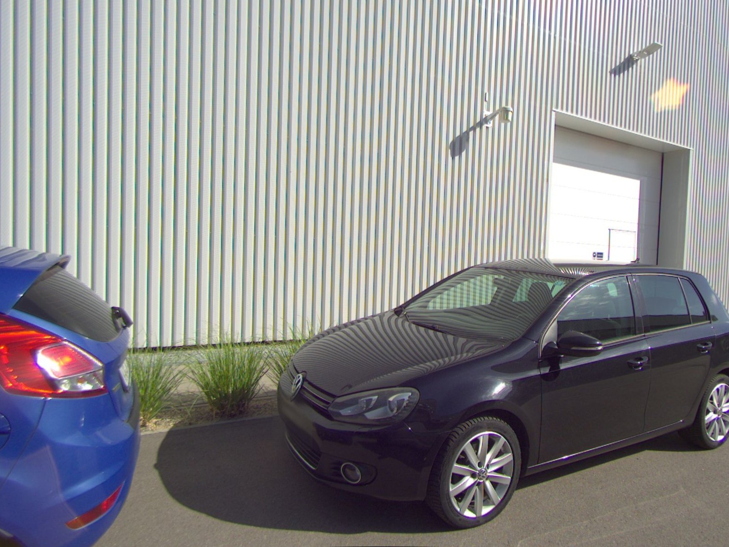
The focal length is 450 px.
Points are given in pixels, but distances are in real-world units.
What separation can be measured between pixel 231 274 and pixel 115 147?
2029 mm

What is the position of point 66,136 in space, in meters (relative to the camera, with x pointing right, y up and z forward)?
(-3.47, 1.53, 5.41)

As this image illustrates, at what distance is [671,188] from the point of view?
1148cm

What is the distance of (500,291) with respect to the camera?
4.45 meters

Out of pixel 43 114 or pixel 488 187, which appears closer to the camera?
pixel 43 114

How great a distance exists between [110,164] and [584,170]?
9.68 metres

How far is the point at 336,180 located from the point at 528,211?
13.5 ft

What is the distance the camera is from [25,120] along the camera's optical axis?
5.27 meters

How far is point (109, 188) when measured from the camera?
5620 mm

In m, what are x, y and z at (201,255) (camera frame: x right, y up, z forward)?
(-2.19, 0.22, 6.14)

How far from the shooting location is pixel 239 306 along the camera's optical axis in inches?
253

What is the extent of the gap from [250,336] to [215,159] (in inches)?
94.3

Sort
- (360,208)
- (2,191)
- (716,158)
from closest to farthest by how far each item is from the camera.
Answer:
(2,191)
(360,208)
(716,158)

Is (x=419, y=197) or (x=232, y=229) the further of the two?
(x=419, y=197)

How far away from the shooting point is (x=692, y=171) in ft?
37.5

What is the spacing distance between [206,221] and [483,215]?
4884 mm

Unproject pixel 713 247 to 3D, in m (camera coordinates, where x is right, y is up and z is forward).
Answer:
(9.72, 0.69, 12.04)

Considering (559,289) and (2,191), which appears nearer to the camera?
(559,289)

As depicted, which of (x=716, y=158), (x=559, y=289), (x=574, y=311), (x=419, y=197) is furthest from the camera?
(x=716, y=158)

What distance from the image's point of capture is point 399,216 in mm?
7448

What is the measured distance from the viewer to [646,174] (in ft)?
38.0

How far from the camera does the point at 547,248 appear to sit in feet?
32.9

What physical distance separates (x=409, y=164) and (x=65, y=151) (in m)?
4.78
